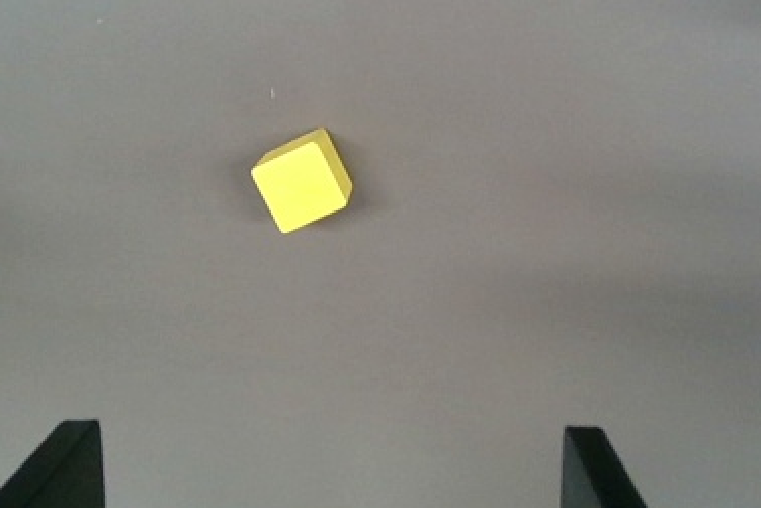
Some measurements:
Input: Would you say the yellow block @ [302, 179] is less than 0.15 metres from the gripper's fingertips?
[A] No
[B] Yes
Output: A
